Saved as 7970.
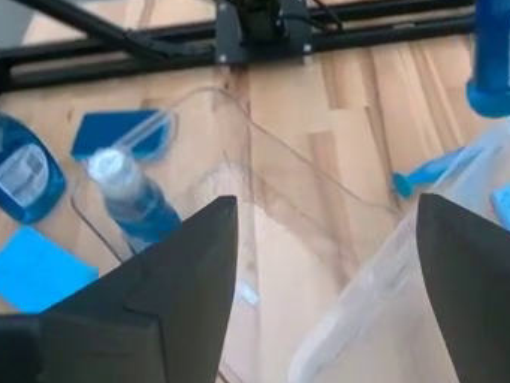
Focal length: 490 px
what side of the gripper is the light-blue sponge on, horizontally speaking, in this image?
Left.
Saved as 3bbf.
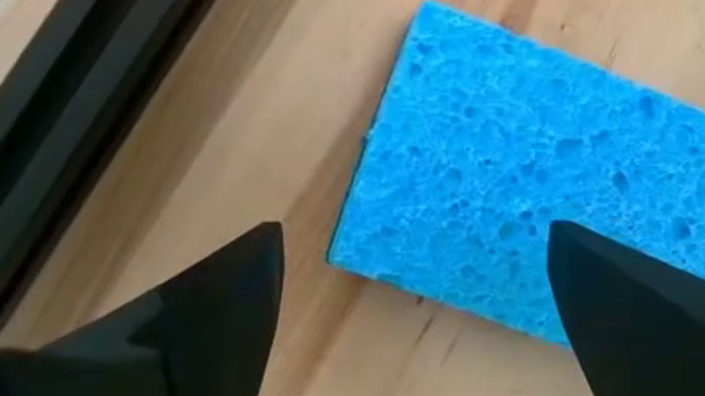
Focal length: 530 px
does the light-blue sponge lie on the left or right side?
Right.
